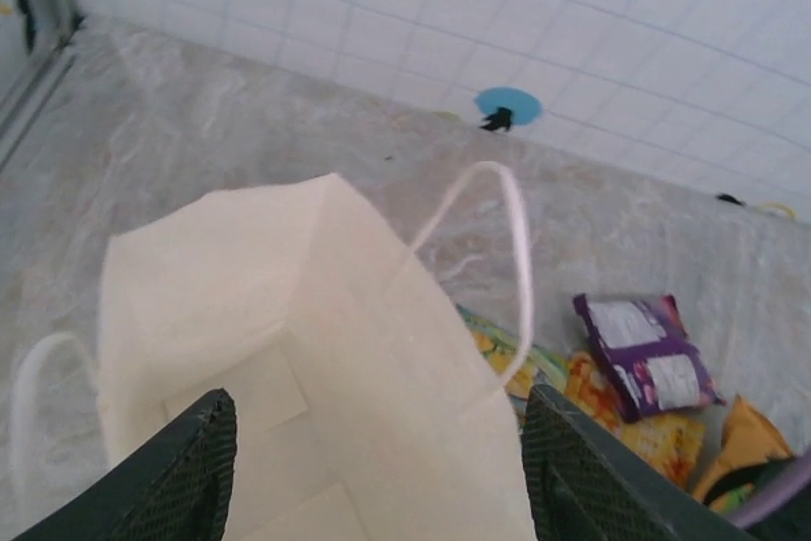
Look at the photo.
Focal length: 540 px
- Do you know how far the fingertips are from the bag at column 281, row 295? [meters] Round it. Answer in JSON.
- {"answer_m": 0.31}
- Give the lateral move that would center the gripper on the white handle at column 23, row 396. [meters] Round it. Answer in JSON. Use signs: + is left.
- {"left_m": 0.28}
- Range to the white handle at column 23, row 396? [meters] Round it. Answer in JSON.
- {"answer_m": 0.42}
